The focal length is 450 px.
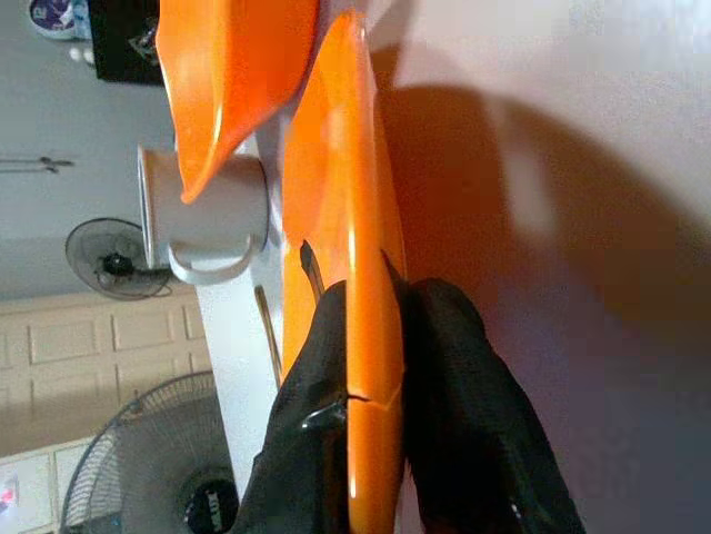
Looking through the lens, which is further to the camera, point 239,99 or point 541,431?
point 239,99

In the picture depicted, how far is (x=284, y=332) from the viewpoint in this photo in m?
0.24

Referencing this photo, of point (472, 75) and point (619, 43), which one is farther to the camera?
point (472, 75)

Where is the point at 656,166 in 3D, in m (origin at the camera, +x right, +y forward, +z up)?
(0.052, 0.077, 0.017)

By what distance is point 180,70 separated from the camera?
0.27 metres

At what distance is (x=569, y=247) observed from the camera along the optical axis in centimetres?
9.2

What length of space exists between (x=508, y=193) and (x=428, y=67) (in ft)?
0.16

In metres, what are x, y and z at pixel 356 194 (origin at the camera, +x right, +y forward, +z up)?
(0.000, 0.067, 0.010)

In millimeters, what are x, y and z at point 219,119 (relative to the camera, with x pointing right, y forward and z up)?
(-49, 166, 53)

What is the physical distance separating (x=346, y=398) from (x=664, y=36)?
0.08m

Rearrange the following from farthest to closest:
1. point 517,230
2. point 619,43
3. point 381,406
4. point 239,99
point 239,99 → point 517,230 → point 619,43 → point 381,406

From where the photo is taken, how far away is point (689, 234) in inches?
2.90

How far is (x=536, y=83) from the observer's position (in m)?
0.10

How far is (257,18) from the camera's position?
0.16 meters

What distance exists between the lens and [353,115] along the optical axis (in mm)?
74

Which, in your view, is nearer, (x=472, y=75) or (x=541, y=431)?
(x=541, y=431)

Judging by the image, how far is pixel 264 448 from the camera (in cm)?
6.2

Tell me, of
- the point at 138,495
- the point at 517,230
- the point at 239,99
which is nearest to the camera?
the point at 517,230

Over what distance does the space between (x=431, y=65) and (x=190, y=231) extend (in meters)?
0.21

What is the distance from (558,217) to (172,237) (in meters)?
0.25

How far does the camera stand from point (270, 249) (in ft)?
1.10

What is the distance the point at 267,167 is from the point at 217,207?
0.156ft
